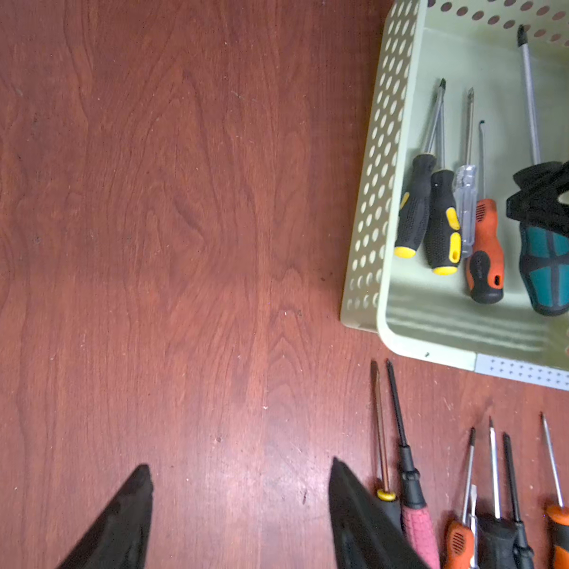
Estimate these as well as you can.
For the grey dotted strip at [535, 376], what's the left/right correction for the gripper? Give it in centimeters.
18.0 to the right
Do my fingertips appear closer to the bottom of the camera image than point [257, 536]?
no
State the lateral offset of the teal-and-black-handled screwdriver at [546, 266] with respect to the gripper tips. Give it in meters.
0.243 to the right
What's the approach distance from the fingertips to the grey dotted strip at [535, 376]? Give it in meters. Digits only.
0.091
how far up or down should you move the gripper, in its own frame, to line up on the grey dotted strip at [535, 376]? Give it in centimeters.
4.7 down
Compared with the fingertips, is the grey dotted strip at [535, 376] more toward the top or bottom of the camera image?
top
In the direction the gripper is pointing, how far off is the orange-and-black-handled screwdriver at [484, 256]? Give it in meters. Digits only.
0.190
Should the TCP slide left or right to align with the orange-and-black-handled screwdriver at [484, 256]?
right
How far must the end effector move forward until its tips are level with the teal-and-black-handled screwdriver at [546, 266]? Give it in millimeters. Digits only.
174
